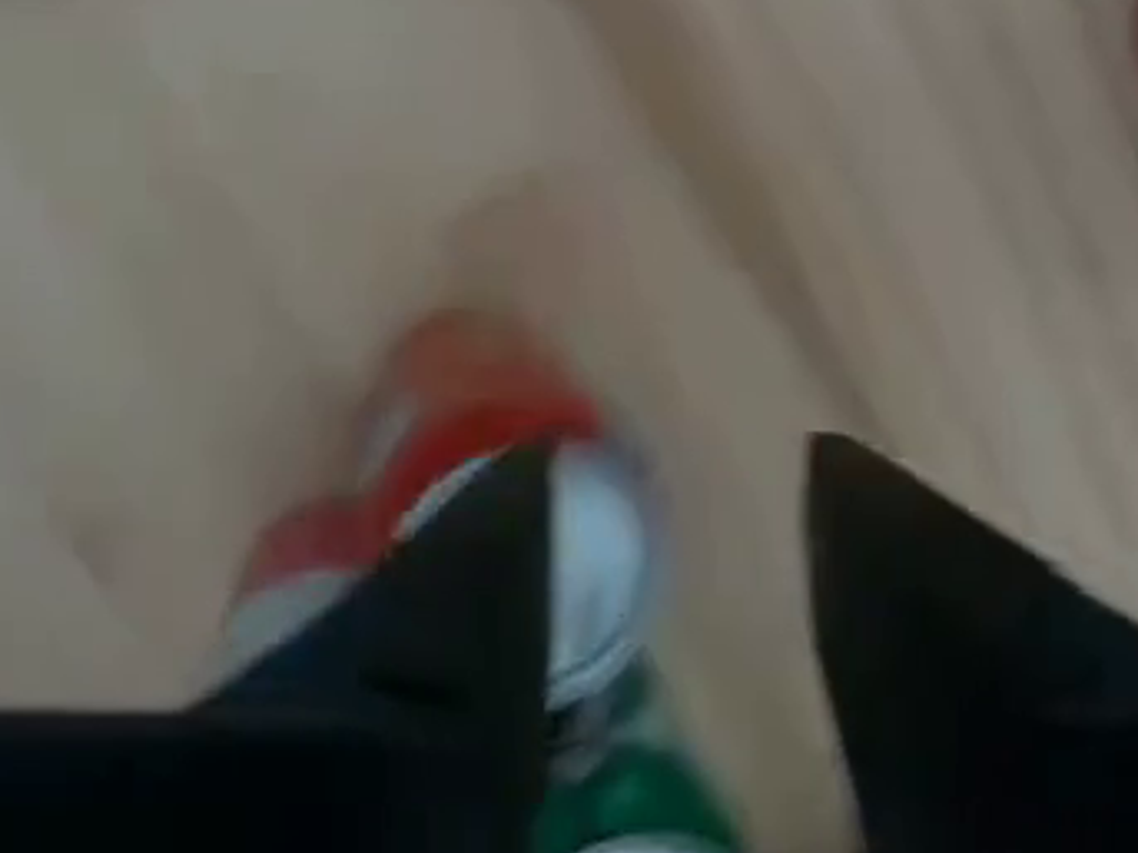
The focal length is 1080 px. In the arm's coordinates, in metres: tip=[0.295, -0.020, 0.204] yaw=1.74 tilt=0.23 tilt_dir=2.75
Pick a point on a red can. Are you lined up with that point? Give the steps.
Red can: at (446, 436)
Going straight down, the gripper lands at: (502, 231)
Offset right in the image ≈ -0.019 m
Offset up in the image ≈ -0.029 m
Image right, in the arm's axes = (cos(yaw), sin(yaw)) = (cos(1.74), sin(1.74)) = (-0.168, 0.986)
Image up, in the arm's axes = (-sin(yaw), cos(yaw)) = (-0.986, -0.168)
Move = offset right × image right + offset up × image up = -0.019 × (-0.168, 0.986) + (-0.029) × (-0.986, -0.168) = (0.032, -0.014) m
Target = tip + move = (0.295, -0.020) + (0.032, -0.014) = (0.327, -0.034) m
Length of the move = √(0.032² + (-0.014)²) = 0.035 m
Lined up (within 0.02 m)? 0.035 ≥ 0.02, so no
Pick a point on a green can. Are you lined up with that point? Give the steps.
Green can: at (625, 814)
Going straight down, the gripper lands at: (502, 231)
Offset right in the image ≈ 0.017 m
Offset up in the image ≈ -0.110 m
Image right, in the arm's axes = (cos(yaw), sin(yaw)) = (cos(1.74), sin(1.74)) = (-0.168, 0.986)
Image up, in the arm's axes = (-sin(yaw), cos(yaw)) = (-0.986, -0.168)
Move = offset right × image right + offset up × image up = 0.017 × (-0.168, 0.986) + (-0.110) × (-0.986, -0.168) = (0.106, 0.035) m
Target = tip + move = (0.295, -0.020) + (0.106, 0.035) = (0.401, 0.015) m
Length of the move = √(0.106² + 0.035²) = 0.112 m
Lined up (within 0.02 m)? 0.112 ≥ 0.02, so no
